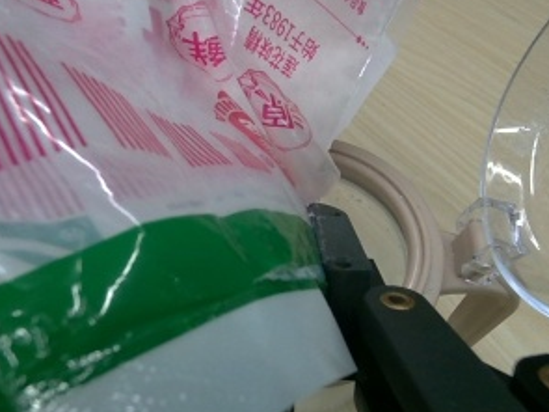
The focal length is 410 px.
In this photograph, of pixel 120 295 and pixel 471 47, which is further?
pixel 471 47

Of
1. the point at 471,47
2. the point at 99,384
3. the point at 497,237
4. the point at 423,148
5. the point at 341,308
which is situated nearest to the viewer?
the point at 99,384

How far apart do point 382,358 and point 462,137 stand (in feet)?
0.83

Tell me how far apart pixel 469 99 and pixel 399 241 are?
237mm

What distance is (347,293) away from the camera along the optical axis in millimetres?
80

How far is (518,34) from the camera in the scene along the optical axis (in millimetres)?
359

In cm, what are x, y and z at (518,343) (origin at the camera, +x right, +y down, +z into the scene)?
(11.8, 6.7, 19.5)

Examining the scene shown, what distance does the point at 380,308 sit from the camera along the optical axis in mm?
71

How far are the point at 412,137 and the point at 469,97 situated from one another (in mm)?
69

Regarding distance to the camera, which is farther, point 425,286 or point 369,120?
point 369,120

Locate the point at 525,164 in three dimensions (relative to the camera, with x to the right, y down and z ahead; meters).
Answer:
(0.068, -0.011, 0.110)

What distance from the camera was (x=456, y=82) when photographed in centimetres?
31.4

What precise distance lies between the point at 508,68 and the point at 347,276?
33.0 centimetres

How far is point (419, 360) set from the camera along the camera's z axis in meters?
0.06

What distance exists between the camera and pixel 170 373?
52mm

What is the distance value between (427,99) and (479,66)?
0.227ft

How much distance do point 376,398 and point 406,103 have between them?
266 millimetres

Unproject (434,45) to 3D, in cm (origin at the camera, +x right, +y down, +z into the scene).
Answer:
(13.5, -13.5, 34.2)

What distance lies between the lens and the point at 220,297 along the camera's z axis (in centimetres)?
6.0

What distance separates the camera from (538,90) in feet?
0.35

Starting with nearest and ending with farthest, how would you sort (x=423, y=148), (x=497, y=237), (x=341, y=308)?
(x=341, y=308)
(x=497, y=237)
(x=423, y=148)

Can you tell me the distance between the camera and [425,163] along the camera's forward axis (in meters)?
0.26

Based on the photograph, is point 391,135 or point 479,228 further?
point 391,135
